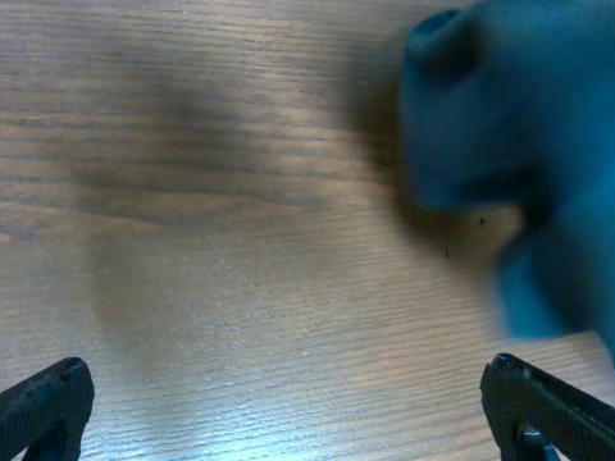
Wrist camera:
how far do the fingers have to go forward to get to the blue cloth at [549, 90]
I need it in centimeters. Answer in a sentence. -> The fingertips would come level with the blue cloth at [549, 90] after a forward move of 11.2 centimeters.
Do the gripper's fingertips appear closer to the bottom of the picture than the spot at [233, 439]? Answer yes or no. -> No.
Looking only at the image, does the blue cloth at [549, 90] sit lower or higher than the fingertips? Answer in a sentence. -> In the image, the blue cloth at [549, 90] appears higher than the fingertips.
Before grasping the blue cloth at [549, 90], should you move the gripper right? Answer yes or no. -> yes
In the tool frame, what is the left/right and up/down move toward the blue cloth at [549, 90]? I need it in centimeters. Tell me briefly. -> Go 11.0 centimeters to the right and 4.9 centimeters up.
